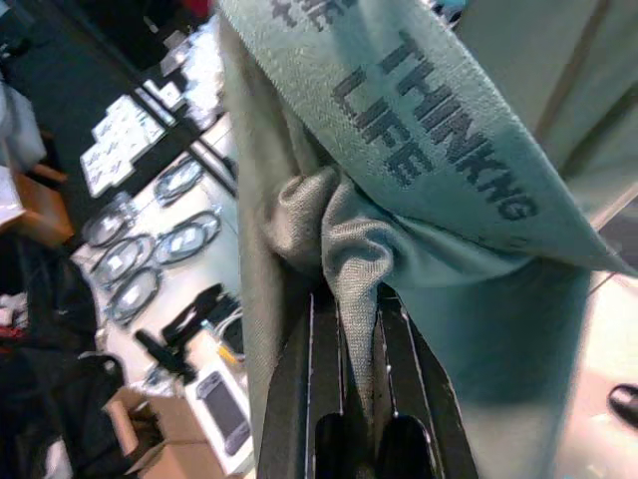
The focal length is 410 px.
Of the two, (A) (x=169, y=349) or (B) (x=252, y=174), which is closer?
(B) (x=252, y=174)

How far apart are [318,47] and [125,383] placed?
1097 millimetres

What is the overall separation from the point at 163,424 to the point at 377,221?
2.722 feet

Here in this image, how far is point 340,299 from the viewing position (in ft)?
0.275

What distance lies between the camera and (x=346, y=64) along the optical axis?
76mm

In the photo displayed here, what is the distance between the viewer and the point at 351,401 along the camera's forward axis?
0.243ft

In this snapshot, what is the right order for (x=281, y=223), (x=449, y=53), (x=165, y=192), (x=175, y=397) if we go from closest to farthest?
(x=449, y=53)
(x=281, y=223)
(x=175, y=397)
(x=165, y=192)

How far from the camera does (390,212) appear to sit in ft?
0.305

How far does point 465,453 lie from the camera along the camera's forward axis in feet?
0.202

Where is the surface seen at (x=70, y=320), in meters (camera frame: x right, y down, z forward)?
(-0.632, 0.211, 1.010)

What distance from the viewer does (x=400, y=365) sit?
71 millimetres

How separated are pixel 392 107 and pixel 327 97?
13 mm

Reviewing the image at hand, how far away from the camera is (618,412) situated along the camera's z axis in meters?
0.671

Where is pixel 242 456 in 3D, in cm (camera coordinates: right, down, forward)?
(-15.5, 43.5, 79.4)

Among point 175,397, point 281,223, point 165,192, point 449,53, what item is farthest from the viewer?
point 165,192

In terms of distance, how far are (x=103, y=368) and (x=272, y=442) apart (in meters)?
1.077

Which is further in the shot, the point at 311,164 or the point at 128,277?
the point at 128,277

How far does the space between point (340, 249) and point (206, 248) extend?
3.434ft

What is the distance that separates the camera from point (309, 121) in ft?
0.275

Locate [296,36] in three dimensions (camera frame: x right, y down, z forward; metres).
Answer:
(-0.005, -0.038, 0.076)

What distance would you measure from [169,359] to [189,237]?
1.127 feet

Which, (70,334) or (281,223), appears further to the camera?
(70,334)

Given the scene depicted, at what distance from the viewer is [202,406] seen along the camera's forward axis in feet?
2.840
